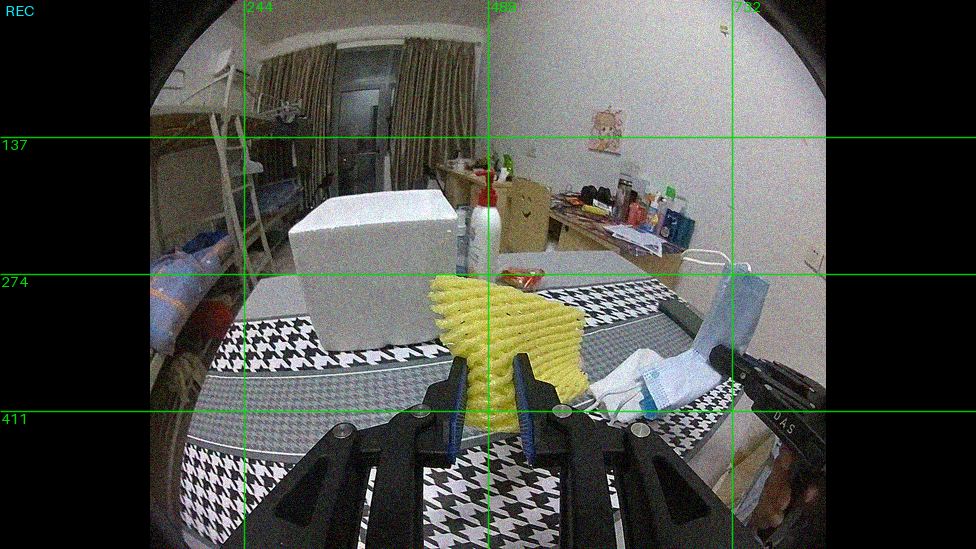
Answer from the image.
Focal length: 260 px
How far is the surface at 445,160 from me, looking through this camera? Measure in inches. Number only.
132.1
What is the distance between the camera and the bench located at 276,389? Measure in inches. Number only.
8.3
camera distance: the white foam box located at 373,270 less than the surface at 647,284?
yes
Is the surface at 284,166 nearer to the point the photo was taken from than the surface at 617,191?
no
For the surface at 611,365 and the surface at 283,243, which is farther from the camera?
surface at 283,243
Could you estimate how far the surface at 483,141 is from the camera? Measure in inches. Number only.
120.9
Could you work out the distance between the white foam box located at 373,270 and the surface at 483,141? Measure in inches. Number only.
137.1
